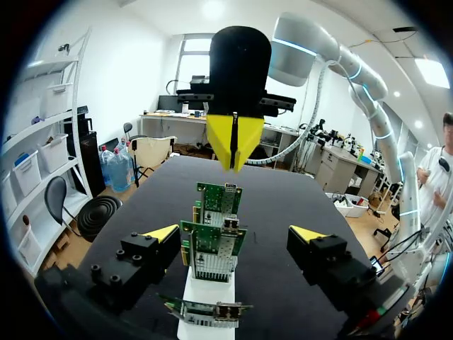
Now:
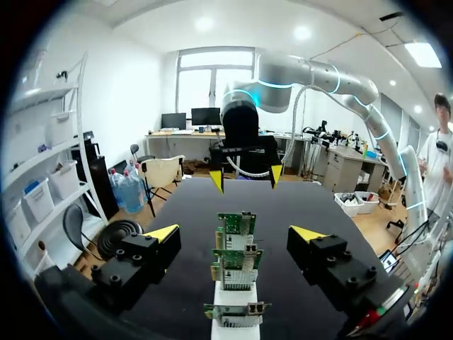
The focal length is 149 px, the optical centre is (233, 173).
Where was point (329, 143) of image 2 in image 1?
[325, 142]
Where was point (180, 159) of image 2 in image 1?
[172, 139]
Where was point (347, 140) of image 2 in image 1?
[343, 142]
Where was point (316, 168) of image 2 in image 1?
[309, 165]
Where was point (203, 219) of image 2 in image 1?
[184, 198]
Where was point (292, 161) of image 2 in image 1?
[285, 156]
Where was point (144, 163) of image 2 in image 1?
[134, 141]
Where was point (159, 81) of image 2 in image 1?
[161, 62]
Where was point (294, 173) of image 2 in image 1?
[285, 168]
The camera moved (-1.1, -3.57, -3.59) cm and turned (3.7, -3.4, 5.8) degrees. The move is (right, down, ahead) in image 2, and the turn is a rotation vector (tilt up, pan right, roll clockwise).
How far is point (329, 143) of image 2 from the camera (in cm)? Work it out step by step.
In image 1: (325, 142)
Lens distortion: too large to triangulate
Estimated depth ≈ 177.8 cm
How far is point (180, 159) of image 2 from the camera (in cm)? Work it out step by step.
In image 1: (172, 139)
Lens distortion: too large to triangulate
Estimated depth ≈ 142.0 cm
